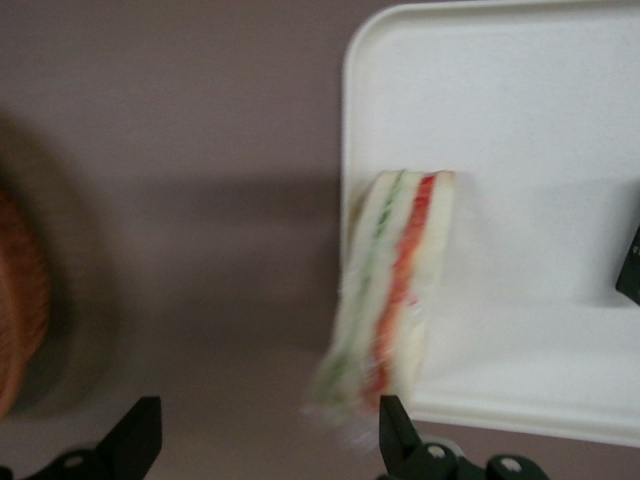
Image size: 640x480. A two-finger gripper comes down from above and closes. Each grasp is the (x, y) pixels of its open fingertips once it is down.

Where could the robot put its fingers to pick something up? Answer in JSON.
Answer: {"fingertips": [[326, 291], [452, 286]]}

